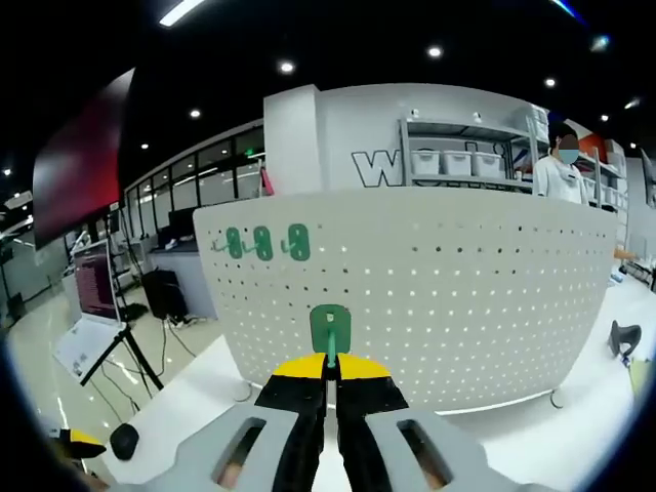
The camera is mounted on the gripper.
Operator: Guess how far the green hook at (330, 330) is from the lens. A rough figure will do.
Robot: Roughly 13 centimeters.
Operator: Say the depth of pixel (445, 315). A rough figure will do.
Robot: Roughly 23 centimeters.
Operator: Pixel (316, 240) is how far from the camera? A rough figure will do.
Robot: Roughly 25 centimeters.
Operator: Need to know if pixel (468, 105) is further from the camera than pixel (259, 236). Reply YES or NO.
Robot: YES.
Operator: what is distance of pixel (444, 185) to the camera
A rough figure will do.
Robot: Roughly 222 centimeters.
